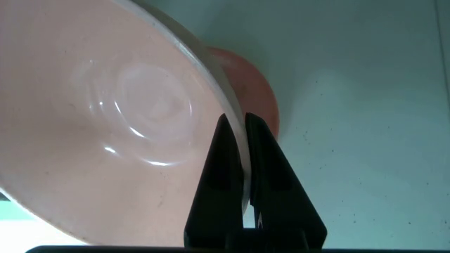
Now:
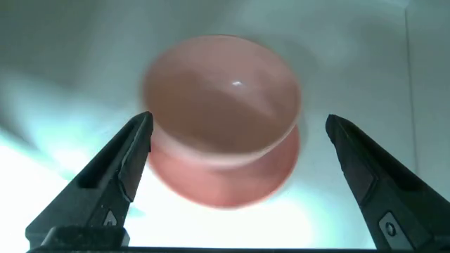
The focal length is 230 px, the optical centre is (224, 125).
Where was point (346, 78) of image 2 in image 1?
[339, 13]
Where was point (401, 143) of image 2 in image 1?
[424, 82]
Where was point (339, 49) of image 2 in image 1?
out of view
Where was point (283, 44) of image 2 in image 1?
out of view
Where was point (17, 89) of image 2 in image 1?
out of view
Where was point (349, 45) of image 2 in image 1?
out of view
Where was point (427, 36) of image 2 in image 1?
out of view
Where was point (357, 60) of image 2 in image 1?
out of view
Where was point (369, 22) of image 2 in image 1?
out of view
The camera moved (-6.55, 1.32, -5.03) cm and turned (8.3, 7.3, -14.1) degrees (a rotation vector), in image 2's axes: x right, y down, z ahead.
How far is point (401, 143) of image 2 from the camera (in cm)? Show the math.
Same point in image 1: (424, 82)
Lens distortion: small
Corrected for the turn = (424, 82) rotated by (-8.3, -7.3, 14.1) degrees = (377, 160)
Shift in x = 377 - 401 = -24 px
Pixels from centre = 377 - 224 = 153 px
Depth = (focal length × move right - pixels from centre × move ahead) / shift = (230 × (-6.55) - 153 × (-5.03)) / (-24) = (-1506.5 - (-769.59)) / (-24) = -736.91 / (-24) = 30.7 cm
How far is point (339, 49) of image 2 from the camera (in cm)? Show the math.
Same point in image 1: out of view, so can't triangulate
Depth by eye ≈ 40.6 cm
